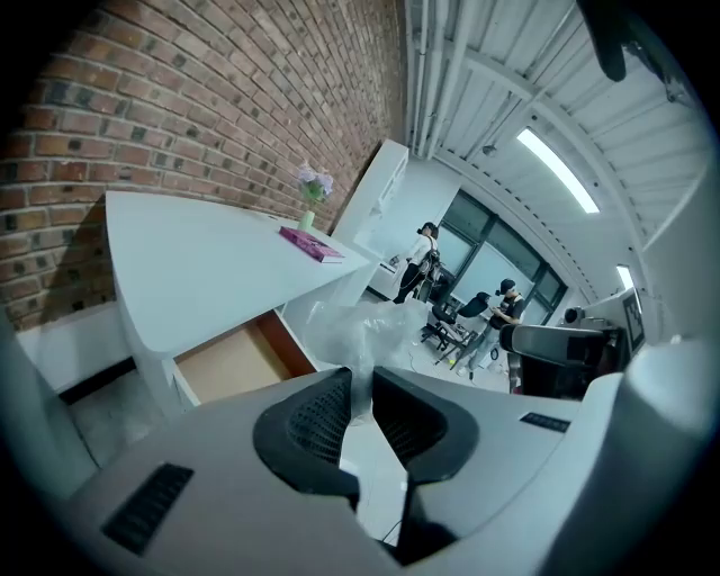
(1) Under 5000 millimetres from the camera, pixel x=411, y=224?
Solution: Yes.
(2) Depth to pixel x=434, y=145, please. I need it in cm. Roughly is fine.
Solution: 213
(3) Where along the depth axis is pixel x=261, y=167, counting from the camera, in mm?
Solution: 687
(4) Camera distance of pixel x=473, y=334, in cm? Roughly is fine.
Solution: 185
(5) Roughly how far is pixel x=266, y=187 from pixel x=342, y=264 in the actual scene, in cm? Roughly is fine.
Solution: 65
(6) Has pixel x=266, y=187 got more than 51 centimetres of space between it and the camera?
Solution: Yes.
